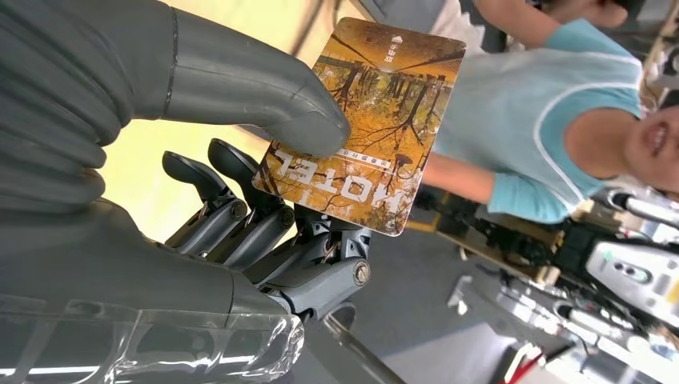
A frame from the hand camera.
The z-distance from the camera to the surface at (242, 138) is 39.8 cm.
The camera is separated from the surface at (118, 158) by 32.3 cm.
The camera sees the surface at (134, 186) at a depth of 34.2 cm.
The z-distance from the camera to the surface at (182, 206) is 38.3 cm.
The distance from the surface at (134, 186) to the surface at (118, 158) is 3.2 cm.
